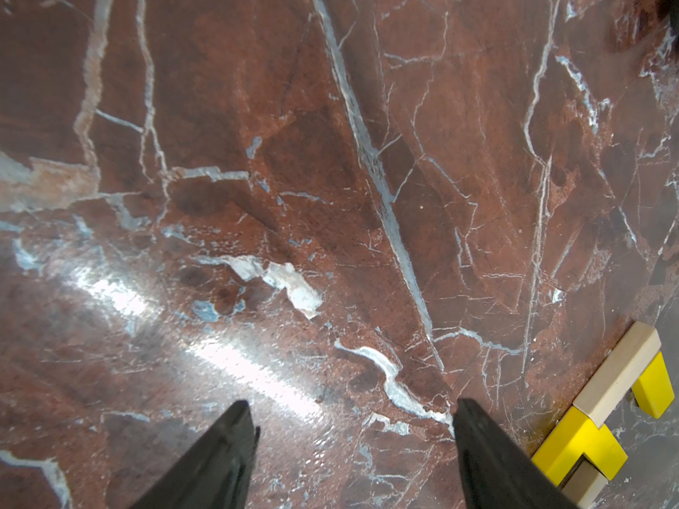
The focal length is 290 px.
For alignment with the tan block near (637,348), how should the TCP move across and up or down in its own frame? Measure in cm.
The alignment correction needed for the tan block near (637,348) in the gripper's own frame is 23.8 cm to the right and 8.7 cm down.
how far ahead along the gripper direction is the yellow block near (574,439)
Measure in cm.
Estimated 8.3 cm.
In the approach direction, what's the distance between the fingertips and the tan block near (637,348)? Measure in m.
Estimated 0.117 m.
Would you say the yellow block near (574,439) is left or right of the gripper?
Easy: right.
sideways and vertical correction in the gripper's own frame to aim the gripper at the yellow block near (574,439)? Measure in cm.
Move 18.3 cm to the right and 14.7 cm down.
